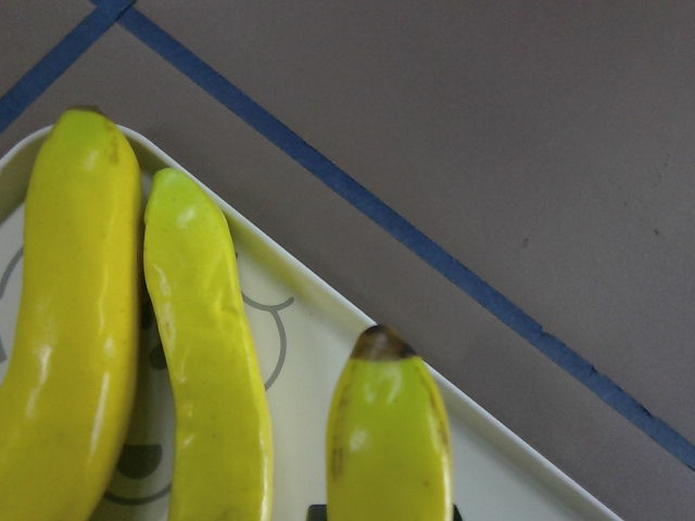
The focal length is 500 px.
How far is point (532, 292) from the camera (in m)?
0.230
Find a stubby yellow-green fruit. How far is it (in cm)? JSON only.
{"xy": [223, 456], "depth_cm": 16.2}
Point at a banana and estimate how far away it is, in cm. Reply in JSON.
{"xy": [66, 391], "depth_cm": 15.3}
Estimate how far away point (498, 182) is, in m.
0.235
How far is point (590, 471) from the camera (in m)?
0.222
